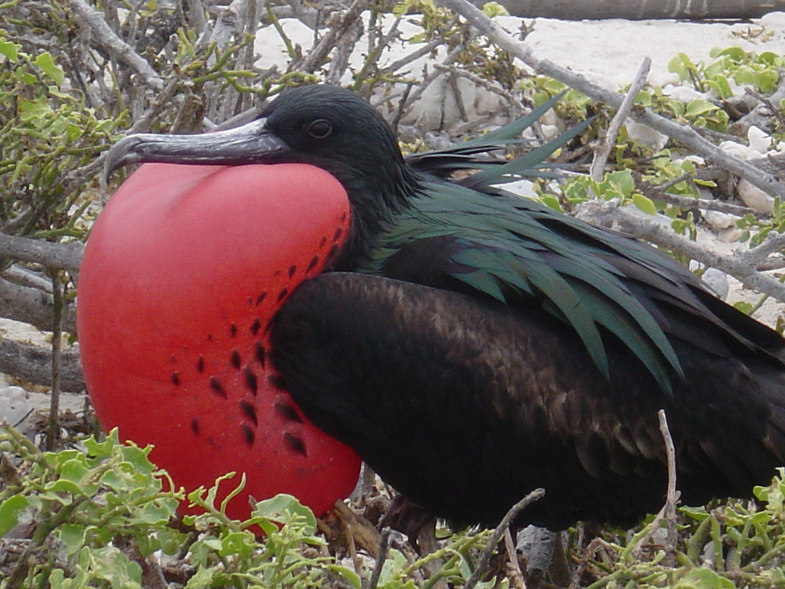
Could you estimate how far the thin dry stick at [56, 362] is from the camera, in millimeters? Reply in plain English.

The distance from the camera to the thin dry stick at [56, 362] is 1191mm.

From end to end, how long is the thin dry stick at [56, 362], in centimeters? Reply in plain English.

At full length, the thin dry stick at [56, 362] measures close to 12.5cm.

